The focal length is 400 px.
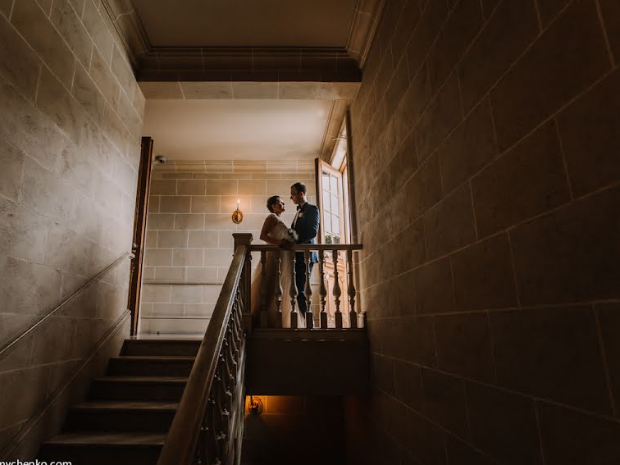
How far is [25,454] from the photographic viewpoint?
228 cm

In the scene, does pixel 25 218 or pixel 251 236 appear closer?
pixel 25 218

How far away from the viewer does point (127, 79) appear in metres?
3.86

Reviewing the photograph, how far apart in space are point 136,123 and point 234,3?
1.51 meters

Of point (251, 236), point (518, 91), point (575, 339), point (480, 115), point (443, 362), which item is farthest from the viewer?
point (251, 236)

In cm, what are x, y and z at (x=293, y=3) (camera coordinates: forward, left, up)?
(360, 15, 207)

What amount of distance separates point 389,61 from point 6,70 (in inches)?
98.0

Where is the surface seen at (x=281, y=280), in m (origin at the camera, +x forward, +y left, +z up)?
(3.87, 0.27, -0.46)

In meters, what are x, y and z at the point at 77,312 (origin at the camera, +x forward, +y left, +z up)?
(2.88, 1.67, -0.57)

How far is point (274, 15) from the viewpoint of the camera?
3.72 meters

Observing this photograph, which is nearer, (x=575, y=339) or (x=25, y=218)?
(x=575, y=339)

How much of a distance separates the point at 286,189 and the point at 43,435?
15.7 ft

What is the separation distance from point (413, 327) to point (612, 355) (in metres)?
1.46

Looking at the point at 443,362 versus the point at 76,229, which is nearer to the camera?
the point at 443,362

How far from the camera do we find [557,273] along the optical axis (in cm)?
126

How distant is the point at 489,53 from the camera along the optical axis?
5.37 ft

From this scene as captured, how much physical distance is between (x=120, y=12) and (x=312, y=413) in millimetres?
4826

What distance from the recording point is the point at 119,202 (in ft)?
11.9

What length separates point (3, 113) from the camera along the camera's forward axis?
2107 millimetres

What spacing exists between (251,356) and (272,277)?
747 mm

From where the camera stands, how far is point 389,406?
2.99 m

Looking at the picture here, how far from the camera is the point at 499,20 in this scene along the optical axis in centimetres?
156

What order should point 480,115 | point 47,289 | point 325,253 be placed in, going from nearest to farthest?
point 480,115, point 47,289, point 325,253
